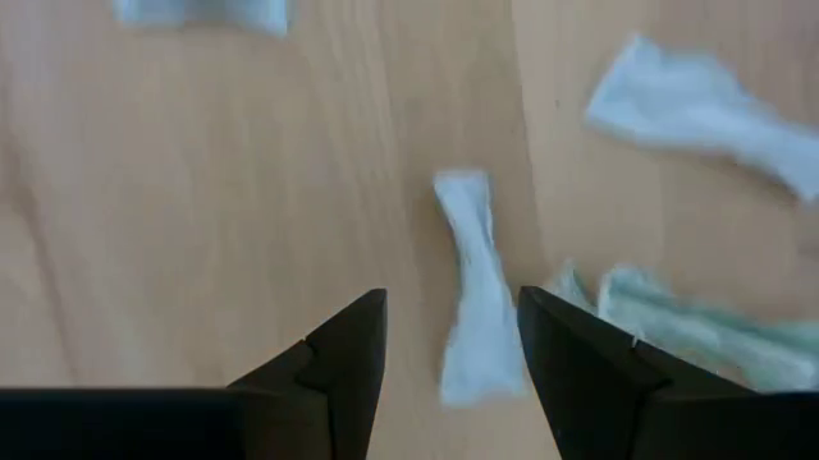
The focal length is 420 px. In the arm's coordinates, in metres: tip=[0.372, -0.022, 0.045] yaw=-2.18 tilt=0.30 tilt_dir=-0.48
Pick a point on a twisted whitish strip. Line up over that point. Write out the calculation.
Twisted whitish strip: at (476, 284)
Going straight down, the gripper lands at: (445, 274)
Gap right in the picture ≈ 0.011 m
Gap up in the picture ≈ -0.003 m
Picture right, in the arm's axes = (cos(yaw), sin(yaw)) = (cos(-2.18), sin(-2.18)) = (-0.572, -0.820)
Picture up, in the arm's axes = (-sin(yaw), cos(yaw)) = (0.820, -0.572)
Move = gap right × picture right + gap up × picture up = 0.011 × (-0.572, -0.820) + (-0.003) × (0.820, -0.572) = (-0.009, -0.007) m
Target = tip + move = (0.372, -0.022) + (-0.009, -0.007) = (0.363, -0.029) m
Distance to move = √((-0.009)² + (-0.007)²) = 0.011 m
Lined up already (within 0.02 m)? 0.011 < 0.02, so yes
